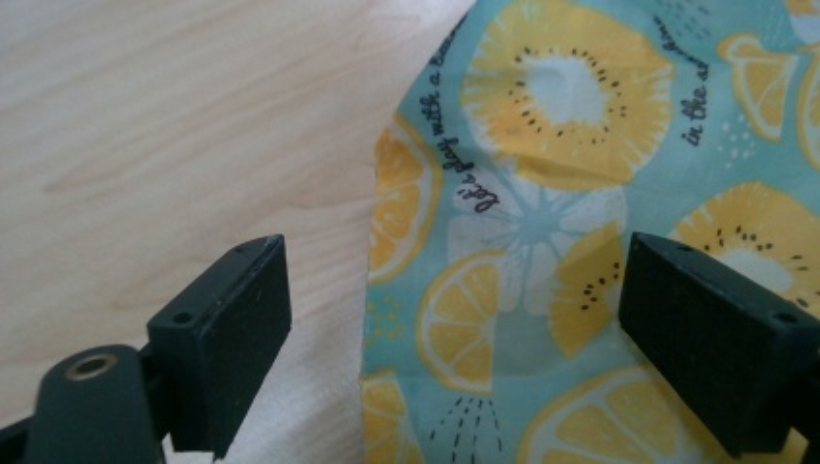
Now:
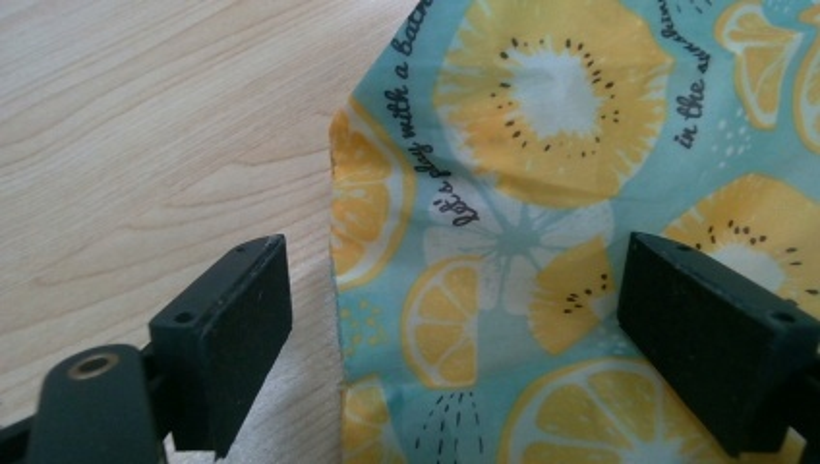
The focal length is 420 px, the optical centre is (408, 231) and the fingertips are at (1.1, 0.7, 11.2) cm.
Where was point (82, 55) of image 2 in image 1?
[158, 105]
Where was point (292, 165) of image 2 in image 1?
[343, 209]
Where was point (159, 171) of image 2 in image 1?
[224, 210]
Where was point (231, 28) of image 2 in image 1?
[288, 85]
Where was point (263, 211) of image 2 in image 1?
[316, 250]
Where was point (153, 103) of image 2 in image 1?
[219, 149]
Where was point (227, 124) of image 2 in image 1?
[284, 170]
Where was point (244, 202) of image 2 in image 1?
[299, 240]
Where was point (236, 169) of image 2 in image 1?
[293, 211]
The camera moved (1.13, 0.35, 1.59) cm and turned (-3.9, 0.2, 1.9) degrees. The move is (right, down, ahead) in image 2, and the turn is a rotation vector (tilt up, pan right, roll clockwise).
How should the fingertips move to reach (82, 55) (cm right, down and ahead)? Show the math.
Match in image 1: (158, 105)
Lens distortion: small
Corrected for the turn = (158, 105) rotated by (3.9, -0.2, -1.9) degrees = (146, 82)
Disparity in x = 146 − 82 = 64 px
Pixels from centre = 146 − 408 = -262 px
Depth = (focal length × move right − pixels from centre × move ahead) ÷ disparity = (420 × 1.13 − (-262) × 1.59) ÷ 64 = (474.6 − (-416.58)) ÷ 64 = 891.18 ÷ 64 = 13.9 cm
Right of the camera = (x − centre x) × depth ÷ focal length = (82 − 408) × 13.9 ÷ 420 = -10.8 cm
Down from the camera = (y − centre y) × depth ÷ focal length = (55 − 231) × 13.9 ÷ 420 = -5.8 cm
Offset = (right, down, depth) − fingertips = (-10.8, -5.8, 13.9) − (1.1, 0.7, 11.2) = (-11.9, -6.5, 2.7) cm
If I closed now, would that point be between the fingertips? no
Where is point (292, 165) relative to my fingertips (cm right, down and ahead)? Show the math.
Match in image 1: (343, 209)
Lens distortion: small
Corrected for the turn = (343, 209) rotated by (3.9, -0.2, -1.9) degrees = (340, 182)
Disparity in x = 340 − 292 = 48 px
Pixels from centre = 340 − 408 = -68 px
Depth = (focal length × move right − pixels from centre × move ahead) ÷ disparity = (420 × 1.13 − (-68) × 1.59) ÷ 48 = (474.6 − (-108.12)) ÷ 48 = 582.72 ÷ 48 = 12.1 cm
Right of the camera = (x − centre x) × depth ÷ focal length = (292 − 408) × 12.1 ÷ 420 = -3.3 cm
Down from the camera = (y − centre y) × depth ÷ focal length = (165 − 231) × 12.1 ÷ 420 = -1.9 cm
Offset = (right, down, depth) − fingertips = (-3.3, -1.9, 12.1) − (1.1, 0.7, 11.2) = (-4.4, -2.6, 0.9) cm
If I closed now, would that point be between the fingertips? no
